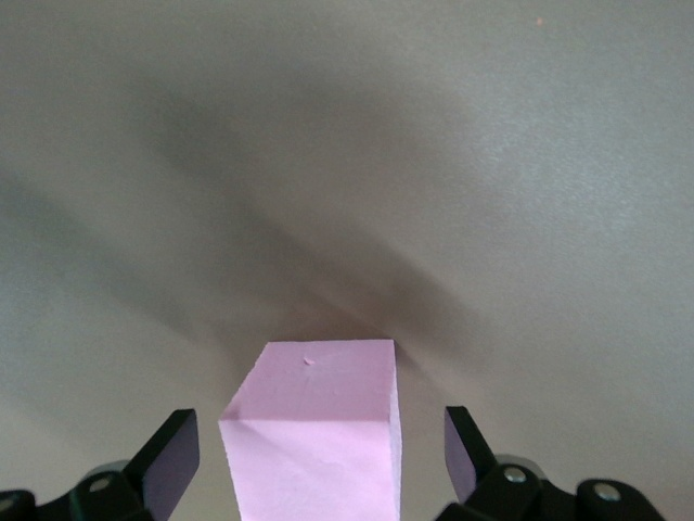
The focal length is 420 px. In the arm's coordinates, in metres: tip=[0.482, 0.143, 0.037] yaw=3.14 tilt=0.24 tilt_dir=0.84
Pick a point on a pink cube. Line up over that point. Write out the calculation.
Pink cube: at (319, 434)
Where the gripper would land: (321, 415)
Error right in the image ≈ 0.004 m
Error up in the image ≈ 0.007 m (measured in the arm's xy plane; from this camera angle, the point appears below the landing spot)
Image right, in the arm's axes = (cos(yaw), sin(yaw)) = (cos(3.14), sin(3.14)) = (-1.000, 0.002)
Image up, in the arm's axes = (-sin(yaw), cos(yaw)) = (-0.002, -1.000)
Move = error right * image right + error up * image up = 0.004 * (-1.000, 0.002) + 0.007 * (-0.002, -1.000) = (-0.004, -0.007) m
Target = tip + move = (0.482, 0.143) + (-0.004, -0.007) = (0.478, 0.136) m
Distance to move = sqrt((-0.004)^2 + (-0.007)^2) = 0.008 m
Lined up before the move (within 0.02 m)? 0.008 < 0.02, so yes
